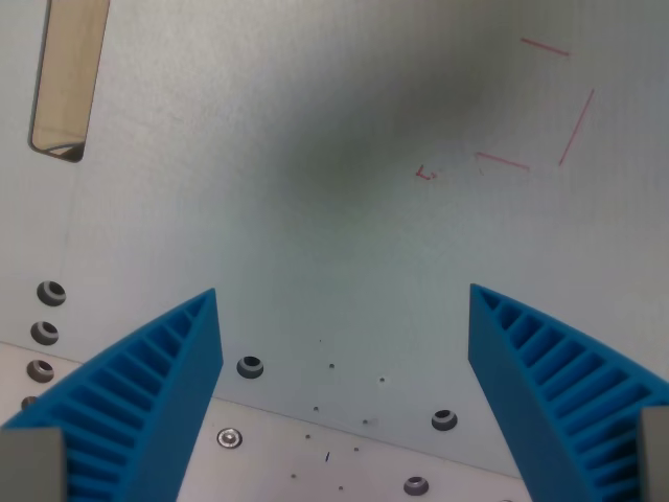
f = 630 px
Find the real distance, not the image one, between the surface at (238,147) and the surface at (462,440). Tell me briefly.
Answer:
Estimated: 0.22 m.
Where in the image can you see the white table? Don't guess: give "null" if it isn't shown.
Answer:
(345,209)
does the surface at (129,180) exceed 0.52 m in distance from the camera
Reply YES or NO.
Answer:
NO
